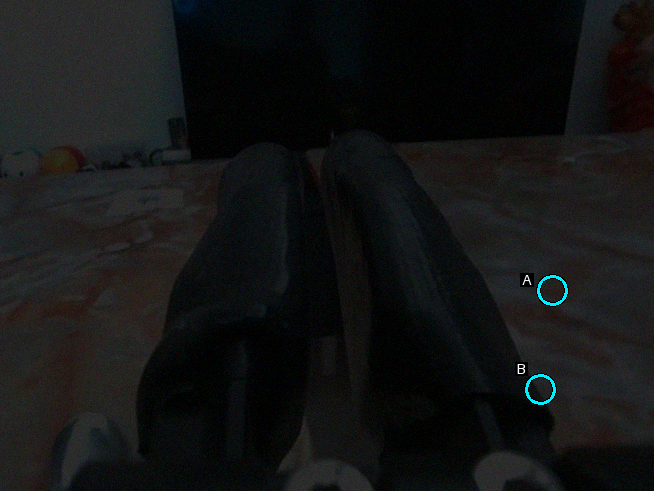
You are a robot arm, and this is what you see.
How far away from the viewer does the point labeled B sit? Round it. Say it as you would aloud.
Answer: Twenty-nine centimetres.
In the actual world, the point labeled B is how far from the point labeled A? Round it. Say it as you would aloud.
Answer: Thirteen centimetres.
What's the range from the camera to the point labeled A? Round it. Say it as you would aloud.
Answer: Forty centimetres.
